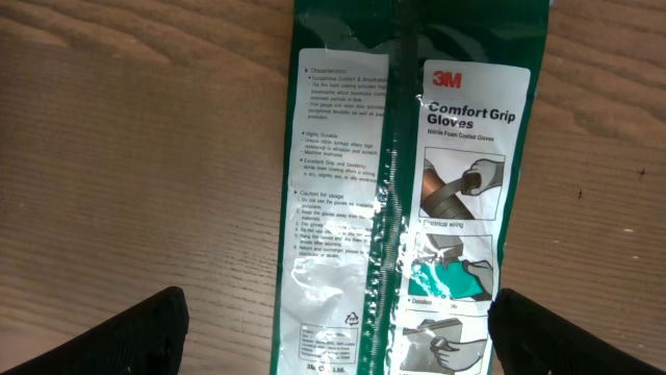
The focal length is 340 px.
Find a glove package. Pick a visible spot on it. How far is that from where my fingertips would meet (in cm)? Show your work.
Where the fingertips would meet: pixel (332, 307), depth: about 9.5 cm
Glove package: pixel (414, 71), depth: about 18.0 cm
Ahead = object depth - fingertip depth = 18.0 - 9.5 = 8.5 cm
Right of the fingertips: about 4.3 cm
Down from the fingertips: about -9.6 cm
Total distance = sqrt(ahead^2 + right^2 + down^2) = sqrt(8.5^2 + 4.3^2 + (-9.6)^2) = 13.5 cm
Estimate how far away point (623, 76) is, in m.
0.194
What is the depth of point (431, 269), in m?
0.191
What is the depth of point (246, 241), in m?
0.207
